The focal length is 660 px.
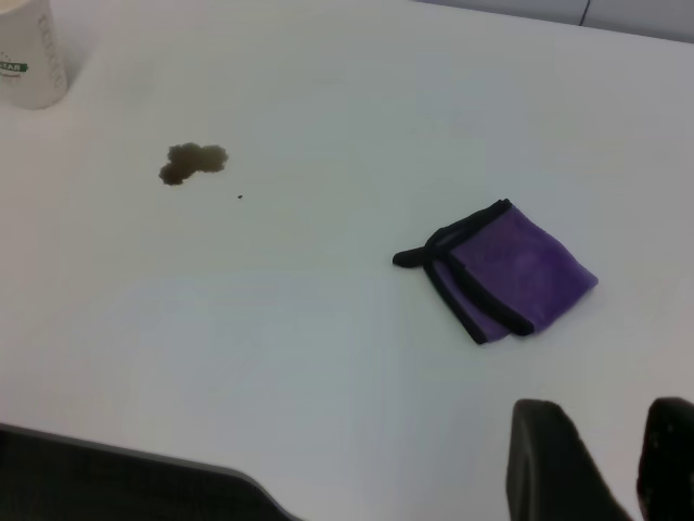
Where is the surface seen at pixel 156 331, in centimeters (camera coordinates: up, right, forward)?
(-5.2, -14.6, 52.3)

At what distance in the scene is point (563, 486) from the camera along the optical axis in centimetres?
9.3

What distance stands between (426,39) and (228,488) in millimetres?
509

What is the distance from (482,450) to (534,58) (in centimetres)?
43.7

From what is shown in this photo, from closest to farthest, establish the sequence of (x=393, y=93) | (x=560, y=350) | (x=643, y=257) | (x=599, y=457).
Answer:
1. (x=599, y=457)
2. (x=560, y=350)
3. (x=643, y=257)
4. (x=393, y=93)

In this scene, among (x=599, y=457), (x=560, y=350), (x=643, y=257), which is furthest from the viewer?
(x=643, y=257)

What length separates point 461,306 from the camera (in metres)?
0.534

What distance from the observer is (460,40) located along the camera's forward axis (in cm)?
72.2

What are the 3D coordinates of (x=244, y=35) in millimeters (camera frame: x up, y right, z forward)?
(251, -105, 721)

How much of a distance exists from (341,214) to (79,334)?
238 mm

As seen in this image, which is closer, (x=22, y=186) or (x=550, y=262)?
(x=550, y=262)

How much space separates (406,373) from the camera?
507 millimetres

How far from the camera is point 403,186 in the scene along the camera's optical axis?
0.609 metres

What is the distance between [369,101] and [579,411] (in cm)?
35.8

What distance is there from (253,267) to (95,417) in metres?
0.167

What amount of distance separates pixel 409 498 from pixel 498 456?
7.2cm

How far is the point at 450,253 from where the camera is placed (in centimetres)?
55.4

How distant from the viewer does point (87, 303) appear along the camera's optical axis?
1.759 feet

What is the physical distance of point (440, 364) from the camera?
512mm

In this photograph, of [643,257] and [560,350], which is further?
[643,257]

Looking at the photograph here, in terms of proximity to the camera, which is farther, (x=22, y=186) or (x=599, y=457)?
(x=22, y=186)

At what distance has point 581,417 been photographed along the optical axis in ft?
1.609

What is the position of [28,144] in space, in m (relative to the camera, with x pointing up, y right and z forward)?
(0.114, -0.295, 0.628)
